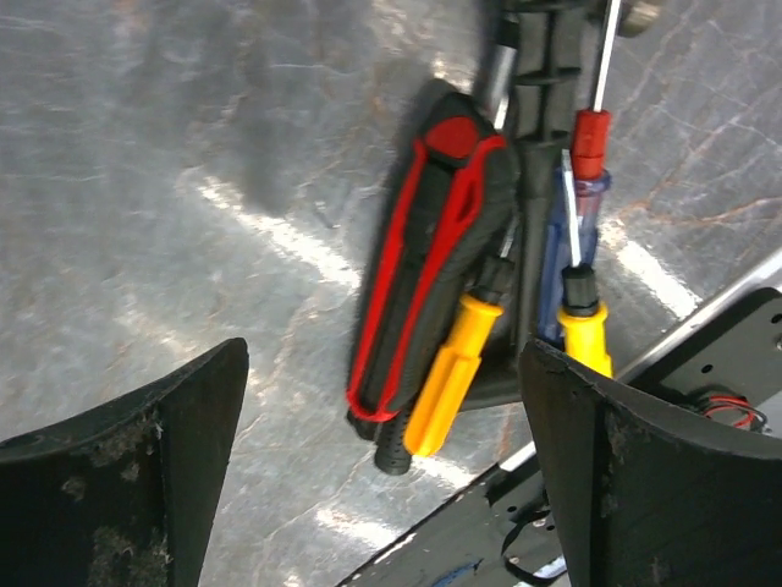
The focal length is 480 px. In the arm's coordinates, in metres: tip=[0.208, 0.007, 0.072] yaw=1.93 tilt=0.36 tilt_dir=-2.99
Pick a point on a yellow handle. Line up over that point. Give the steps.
Yellow handle: at (453, 373)
Spot straight below the gripper: (370, 258)
Offset right in the image ≈ 0.034 m
Offset up in the image ≈ -0.044 m
Image right, in the arm's axes = (cos(yaw), sin(yaw)) = (cos(1.93), sin(1.93)) = (-0.352, 0.936)
Image up, in the arm's axes = (-sin(yaw), cos(yaw)) = (-0.936, -0.352)
Move = offset right × image right + offset up × image up = 0.034 × (-0.352, 0.936) + (-0.044) × (-0.936, -0.352) = (0.029, 0.047) m
Target = tip + move = (0.208, 0.007) + (0.029, 0.047) = (0.237, 0.054) m
Length of the move = √(0.029² + 0.047²) = 0.055 m
Lined up to begin with (within 0.02 m)? 0.055 ≥ 0.02, so no
